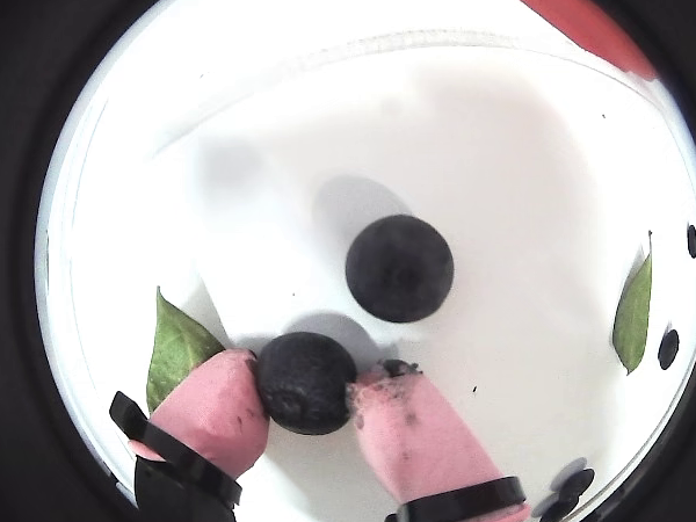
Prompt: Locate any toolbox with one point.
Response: no toolbox visible

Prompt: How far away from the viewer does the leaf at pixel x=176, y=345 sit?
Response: 11.6 cm

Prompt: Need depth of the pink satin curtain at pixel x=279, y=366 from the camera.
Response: not in this picture

